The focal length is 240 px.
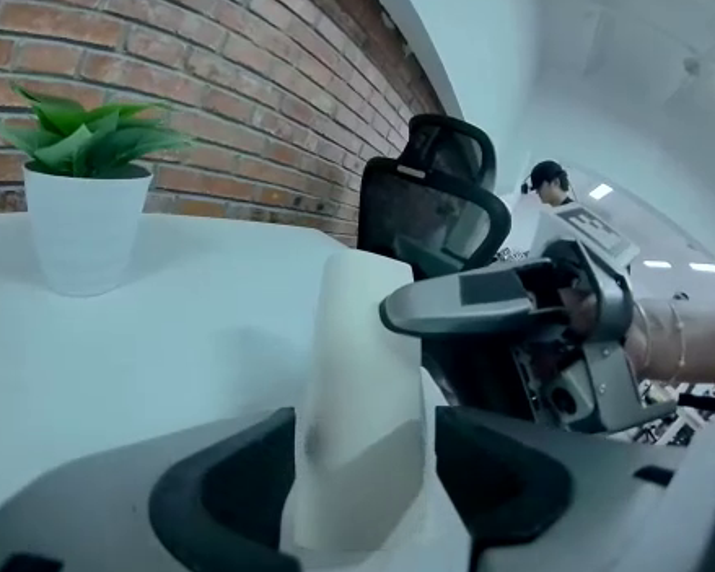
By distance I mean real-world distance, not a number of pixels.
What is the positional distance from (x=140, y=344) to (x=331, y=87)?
76.1 cm

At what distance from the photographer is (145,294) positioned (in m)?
0.186

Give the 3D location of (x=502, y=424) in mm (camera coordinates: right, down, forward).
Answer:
(44, 43, 63)

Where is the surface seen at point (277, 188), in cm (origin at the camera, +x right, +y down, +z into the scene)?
(-22.6, -27.6, 65.5)

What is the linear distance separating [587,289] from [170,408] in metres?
0.254

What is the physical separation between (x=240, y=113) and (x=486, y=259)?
663 mm

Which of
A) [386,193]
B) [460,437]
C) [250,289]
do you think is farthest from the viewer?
[386,193]

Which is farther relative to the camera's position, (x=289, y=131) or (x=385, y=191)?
(x=385, y=191)

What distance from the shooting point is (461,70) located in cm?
77.7

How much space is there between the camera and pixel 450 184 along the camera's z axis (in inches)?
21.27

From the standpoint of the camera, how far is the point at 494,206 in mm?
487

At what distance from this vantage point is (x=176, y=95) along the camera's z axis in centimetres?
34.1

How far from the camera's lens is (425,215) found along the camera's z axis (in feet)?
2.063

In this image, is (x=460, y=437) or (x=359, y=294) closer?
(x=460, y=437)

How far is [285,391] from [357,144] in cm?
85.7

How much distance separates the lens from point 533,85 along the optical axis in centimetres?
178.9

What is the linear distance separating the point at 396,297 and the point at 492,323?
2.11 inches

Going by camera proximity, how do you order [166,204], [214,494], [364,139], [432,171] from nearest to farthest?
1. [214,494]
2. [166,204]
3. [432,171]
4. [364,139]

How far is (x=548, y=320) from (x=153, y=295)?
30.2cm

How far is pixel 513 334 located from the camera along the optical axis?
12.6 cm

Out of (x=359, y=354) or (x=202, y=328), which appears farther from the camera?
(x=202, y=328)

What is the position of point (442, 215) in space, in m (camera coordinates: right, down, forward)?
(0.213, -0.178, 0.589)

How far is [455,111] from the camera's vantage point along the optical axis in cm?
99.4
